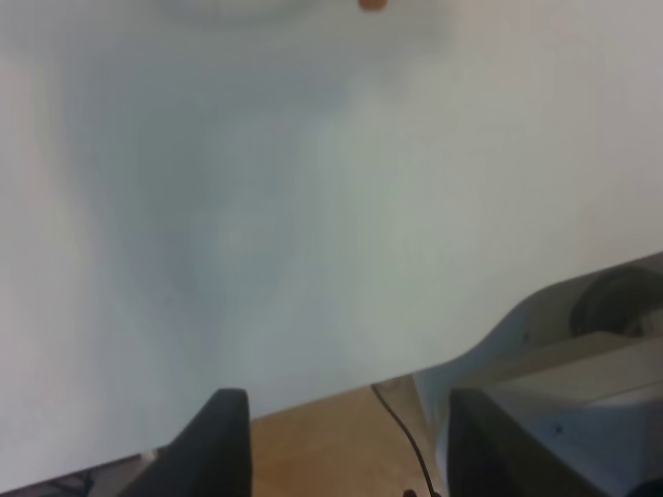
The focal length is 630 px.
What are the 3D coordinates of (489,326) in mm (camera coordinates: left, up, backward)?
(-76, -37, -315)

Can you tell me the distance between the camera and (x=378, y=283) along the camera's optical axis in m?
0.31

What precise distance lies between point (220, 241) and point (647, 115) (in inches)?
8.02

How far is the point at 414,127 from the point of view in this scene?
0.937 feet

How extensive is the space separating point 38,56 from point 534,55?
8.51 inches

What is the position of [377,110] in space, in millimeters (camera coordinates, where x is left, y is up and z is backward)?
(-18, 64, -283)

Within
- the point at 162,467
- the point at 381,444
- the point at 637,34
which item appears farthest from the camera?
the point at 381,444

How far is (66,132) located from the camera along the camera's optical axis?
28.9 centimetres

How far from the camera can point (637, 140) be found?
0.28 m

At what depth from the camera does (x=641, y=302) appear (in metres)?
0.54

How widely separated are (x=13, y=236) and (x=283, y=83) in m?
0.15

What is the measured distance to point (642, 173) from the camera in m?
0.29

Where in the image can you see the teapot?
(370, 5)

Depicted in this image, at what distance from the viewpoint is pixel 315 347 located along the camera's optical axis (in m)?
0.32

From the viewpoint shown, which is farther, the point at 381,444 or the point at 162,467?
the point at 381,444

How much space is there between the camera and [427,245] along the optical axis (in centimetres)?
30.3

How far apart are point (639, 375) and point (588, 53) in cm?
30.0
